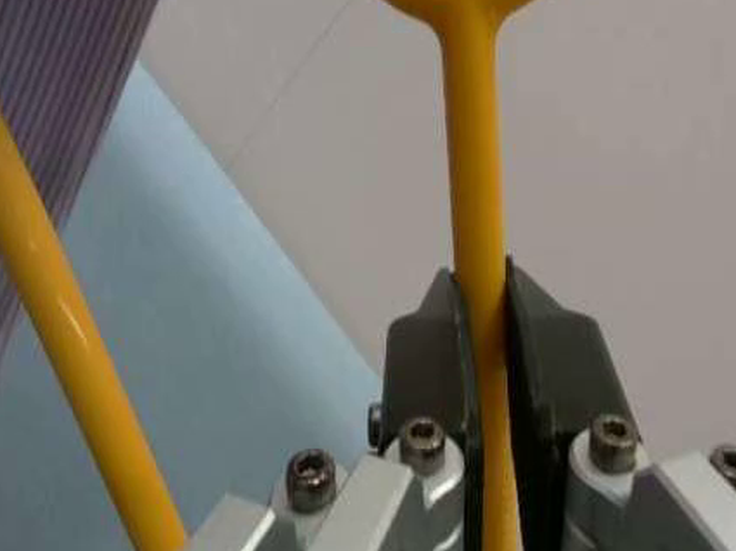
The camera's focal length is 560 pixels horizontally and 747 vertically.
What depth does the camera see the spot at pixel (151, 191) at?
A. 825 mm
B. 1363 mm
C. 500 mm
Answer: C
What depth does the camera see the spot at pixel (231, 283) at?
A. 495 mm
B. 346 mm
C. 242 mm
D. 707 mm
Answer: A
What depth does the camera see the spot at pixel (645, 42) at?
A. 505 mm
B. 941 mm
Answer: A
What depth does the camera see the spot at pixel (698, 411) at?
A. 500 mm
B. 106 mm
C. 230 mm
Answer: A
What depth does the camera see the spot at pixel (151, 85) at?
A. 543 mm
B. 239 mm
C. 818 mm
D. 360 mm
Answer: A
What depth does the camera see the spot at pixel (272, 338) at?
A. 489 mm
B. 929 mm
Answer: A
